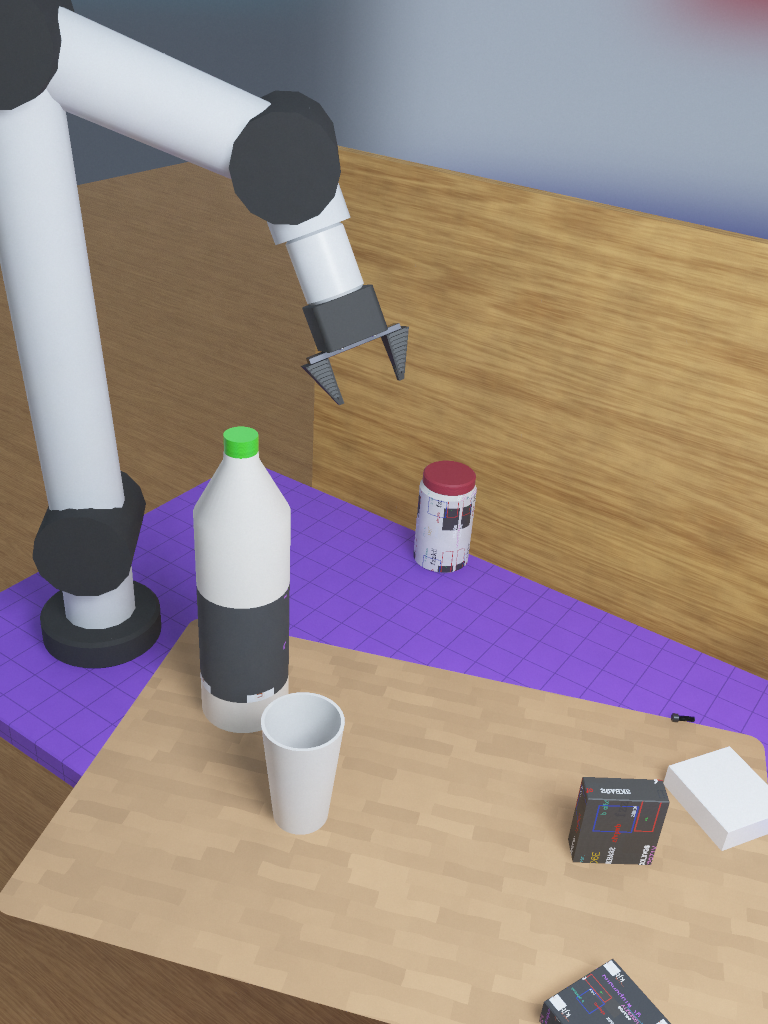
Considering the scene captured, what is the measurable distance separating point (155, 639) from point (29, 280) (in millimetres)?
416

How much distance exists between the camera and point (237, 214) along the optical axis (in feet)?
17.905

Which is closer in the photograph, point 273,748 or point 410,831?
point 273,748

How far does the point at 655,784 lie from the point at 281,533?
0.392 meters

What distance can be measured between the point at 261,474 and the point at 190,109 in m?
0.311

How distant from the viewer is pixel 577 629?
3.844ft

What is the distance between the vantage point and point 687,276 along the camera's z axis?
116.0cm

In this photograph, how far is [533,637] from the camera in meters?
1.154

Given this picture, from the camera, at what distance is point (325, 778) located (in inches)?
33.81

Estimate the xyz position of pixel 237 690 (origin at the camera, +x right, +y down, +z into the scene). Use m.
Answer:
(-0.141, 0.172, 0.966)

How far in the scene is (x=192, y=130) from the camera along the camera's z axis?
2.766ft

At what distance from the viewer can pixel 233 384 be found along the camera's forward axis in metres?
3.602

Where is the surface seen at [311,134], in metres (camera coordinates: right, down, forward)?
(-0.062, -0.323, 0.856)

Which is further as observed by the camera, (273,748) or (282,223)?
(282,223)

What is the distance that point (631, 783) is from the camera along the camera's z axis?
86.0cm

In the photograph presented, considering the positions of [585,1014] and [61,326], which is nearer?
[585,1014]

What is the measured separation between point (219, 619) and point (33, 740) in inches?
9.02
